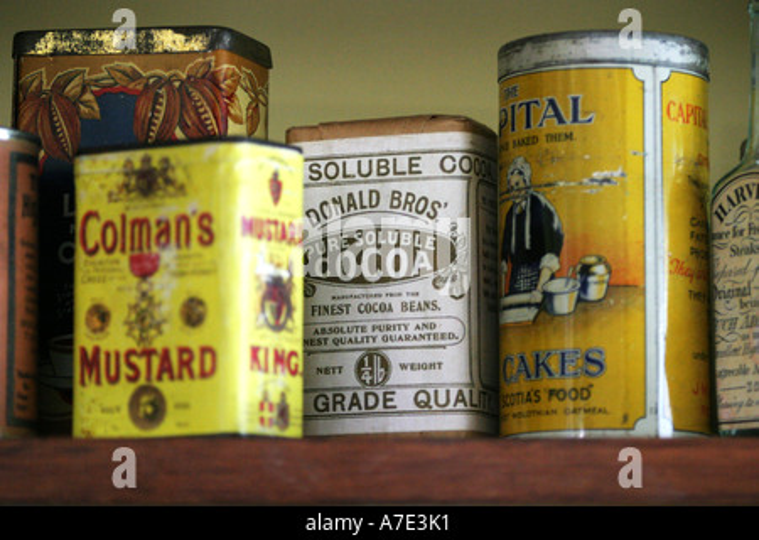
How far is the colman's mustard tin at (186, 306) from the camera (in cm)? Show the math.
Edges: (192, 141), (190, 436)
Actual size ≈ 9.7 cm
Size in the image = √((192 - 190)² + (436 - 141)²) = 295 px
Focal length ≈ 2340 px
Depth = focal length · actual size / size in the image = 2340 · 9.7 / 295 = 76.9 cm
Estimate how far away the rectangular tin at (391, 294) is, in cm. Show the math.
Edges: (396, 116), (400, 434)
Actual size ≈ 11.3 cm
Size in the image = √((400 - 396)² + (434 - 116)²) = 318 px
Depth = focal length · actual size / size in the image = 2340 · 11.3 / 318 = 83.2 cm
